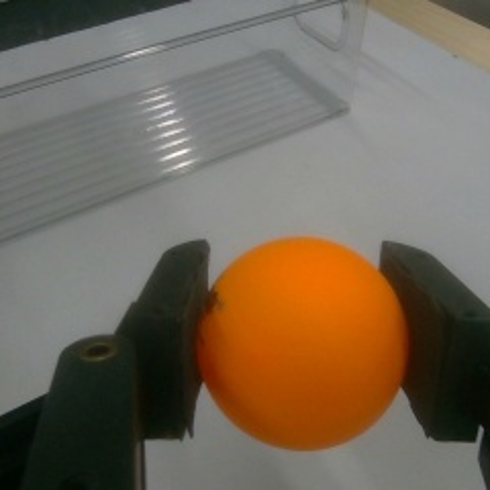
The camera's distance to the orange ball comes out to 66 mm.
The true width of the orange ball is 35 mm.
